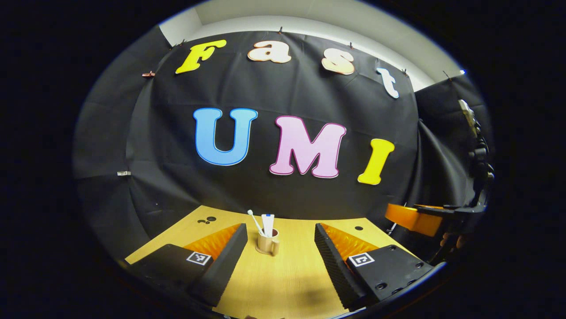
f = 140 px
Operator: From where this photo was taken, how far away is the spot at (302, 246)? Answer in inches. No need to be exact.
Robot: Its depth is about 21 inches.
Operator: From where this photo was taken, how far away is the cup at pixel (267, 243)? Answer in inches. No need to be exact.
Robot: Its depth is about 18 inches.
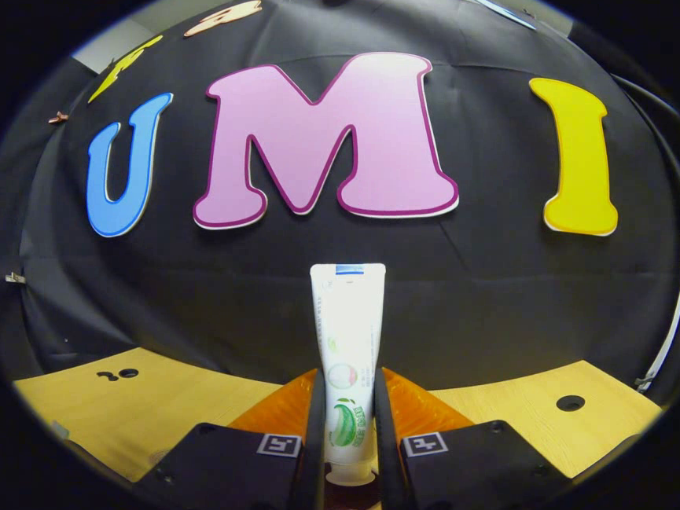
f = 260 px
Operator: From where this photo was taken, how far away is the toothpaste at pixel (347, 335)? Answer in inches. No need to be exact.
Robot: Its depth is about 5 inches.
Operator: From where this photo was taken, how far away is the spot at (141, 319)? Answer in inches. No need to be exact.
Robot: Its depth is about 17 inches.
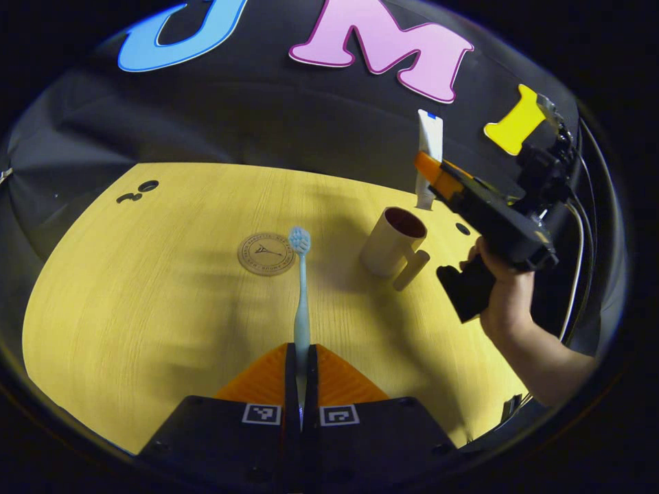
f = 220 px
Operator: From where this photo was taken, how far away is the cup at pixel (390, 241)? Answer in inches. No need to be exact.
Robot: Its depth is about 12 inches.
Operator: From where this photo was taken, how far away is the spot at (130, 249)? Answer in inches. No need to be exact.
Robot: Its depth is about 10 inches.
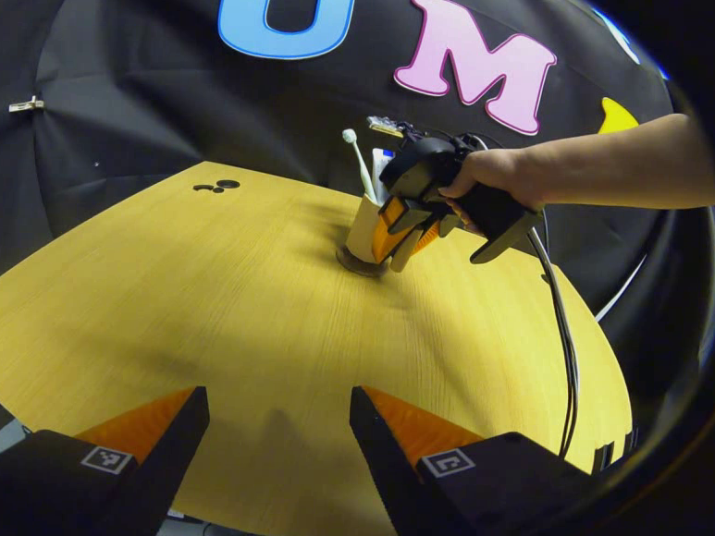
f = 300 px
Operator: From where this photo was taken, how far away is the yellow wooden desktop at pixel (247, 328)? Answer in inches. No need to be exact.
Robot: Its depth is about 11 inches.
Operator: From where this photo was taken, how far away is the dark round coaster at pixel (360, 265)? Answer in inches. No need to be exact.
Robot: Its depth is about 18 inches.
